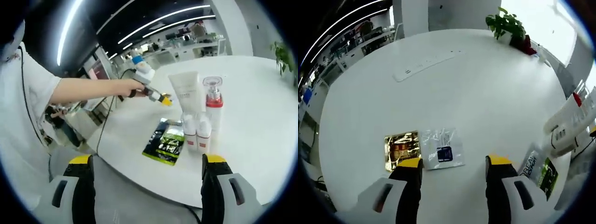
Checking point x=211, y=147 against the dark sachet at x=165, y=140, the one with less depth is point x=211, y=147.
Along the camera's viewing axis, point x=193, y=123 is 6.6 inches out.
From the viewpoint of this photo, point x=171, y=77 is 7.3 inches away.
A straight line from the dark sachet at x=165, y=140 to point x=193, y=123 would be 5.9 inches long.
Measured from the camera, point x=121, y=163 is 11.8 inches away.
